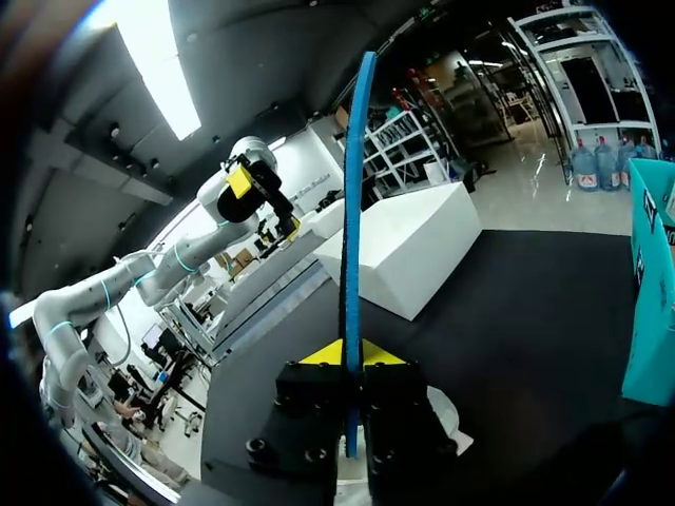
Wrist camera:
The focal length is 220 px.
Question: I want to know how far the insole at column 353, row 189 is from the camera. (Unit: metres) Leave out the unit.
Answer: 0.090

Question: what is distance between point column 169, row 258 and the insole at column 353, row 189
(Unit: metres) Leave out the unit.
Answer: 0.624

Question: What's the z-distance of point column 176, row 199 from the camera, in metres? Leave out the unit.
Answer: 3.470

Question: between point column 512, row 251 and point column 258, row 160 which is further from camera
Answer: point column 512, row 251

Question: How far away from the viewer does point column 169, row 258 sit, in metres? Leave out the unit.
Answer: 0.454

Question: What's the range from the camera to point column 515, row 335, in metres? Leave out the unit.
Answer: 0.242

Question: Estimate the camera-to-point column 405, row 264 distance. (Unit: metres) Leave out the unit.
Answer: 0.381

